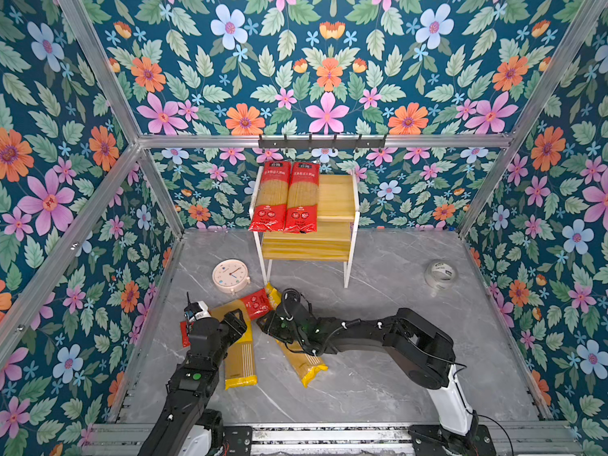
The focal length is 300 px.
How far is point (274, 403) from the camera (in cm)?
82.3
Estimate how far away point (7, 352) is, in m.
0.53
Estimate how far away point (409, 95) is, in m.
0.85
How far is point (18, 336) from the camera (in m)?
0.55
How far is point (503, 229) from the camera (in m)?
1.03
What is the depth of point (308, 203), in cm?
80.2
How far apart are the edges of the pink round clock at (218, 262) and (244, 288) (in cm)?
15.0
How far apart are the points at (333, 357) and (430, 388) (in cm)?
39.8
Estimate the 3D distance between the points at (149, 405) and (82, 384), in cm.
17.5
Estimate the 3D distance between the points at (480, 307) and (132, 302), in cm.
116.5
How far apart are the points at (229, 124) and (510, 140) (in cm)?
87.6
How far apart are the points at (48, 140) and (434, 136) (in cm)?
102.8
